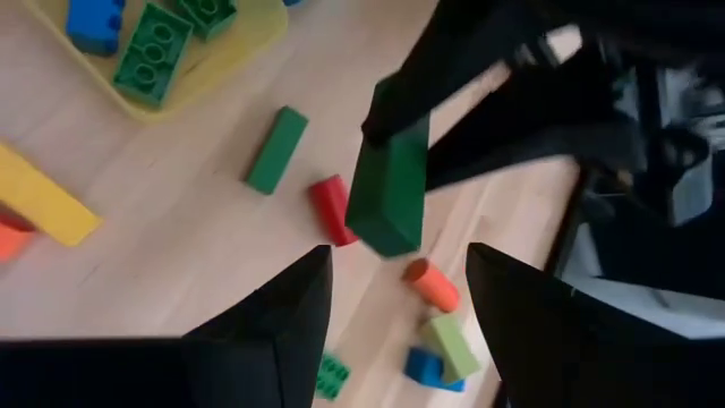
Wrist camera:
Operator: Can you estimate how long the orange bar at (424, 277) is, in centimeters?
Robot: I'd say 6.8 centimeters.
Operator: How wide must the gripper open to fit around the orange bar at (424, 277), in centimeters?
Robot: Around 3.2 centimeters across.
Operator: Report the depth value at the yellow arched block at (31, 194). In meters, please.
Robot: I'd estimate 0.221 meters.
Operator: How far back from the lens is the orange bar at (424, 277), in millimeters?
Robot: Estimated at 369 millimeters.
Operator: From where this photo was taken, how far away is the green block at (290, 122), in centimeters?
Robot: Maybe 31.4 centimeters.
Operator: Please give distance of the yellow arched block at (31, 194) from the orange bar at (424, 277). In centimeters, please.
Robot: About 31.1 centimeters.
